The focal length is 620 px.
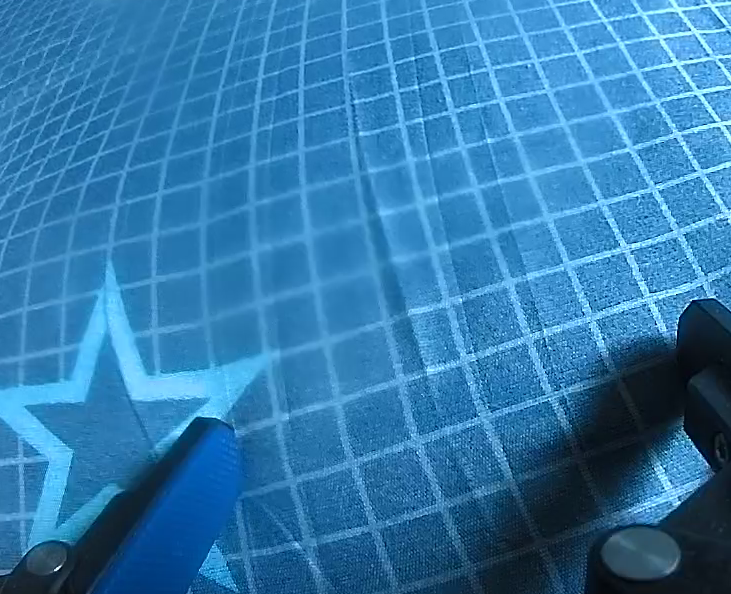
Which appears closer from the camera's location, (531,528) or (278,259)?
(531,528)

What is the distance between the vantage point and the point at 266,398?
11.8 centimetres

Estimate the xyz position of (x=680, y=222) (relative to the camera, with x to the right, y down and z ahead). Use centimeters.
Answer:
(6.4, -1.5, 11.4)

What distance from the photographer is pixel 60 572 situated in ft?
0.244

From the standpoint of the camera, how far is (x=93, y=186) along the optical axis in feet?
0.516

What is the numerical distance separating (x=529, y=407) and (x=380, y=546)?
36 millimetres

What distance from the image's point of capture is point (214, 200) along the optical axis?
0.474 feet

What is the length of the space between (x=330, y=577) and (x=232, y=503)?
0.073ft

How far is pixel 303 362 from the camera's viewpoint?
119 mm

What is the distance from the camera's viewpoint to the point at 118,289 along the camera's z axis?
13.8 cm

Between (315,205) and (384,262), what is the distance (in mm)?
23

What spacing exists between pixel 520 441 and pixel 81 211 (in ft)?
0.410

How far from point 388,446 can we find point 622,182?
7.3cm

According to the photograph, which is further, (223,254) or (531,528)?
(223,254)

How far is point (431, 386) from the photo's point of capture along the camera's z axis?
0.111 m

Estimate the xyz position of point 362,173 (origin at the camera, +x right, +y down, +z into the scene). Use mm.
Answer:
(-1, -28, 138)

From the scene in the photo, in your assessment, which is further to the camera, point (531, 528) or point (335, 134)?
point (335, 134)

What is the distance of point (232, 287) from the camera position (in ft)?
0.431

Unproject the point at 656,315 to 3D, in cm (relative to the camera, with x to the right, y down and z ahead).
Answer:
(5.4, 0.4, 10.6)

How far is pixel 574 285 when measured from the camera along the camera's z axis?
0.113 m

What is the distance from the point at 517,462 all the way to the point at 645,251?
49 millimetres
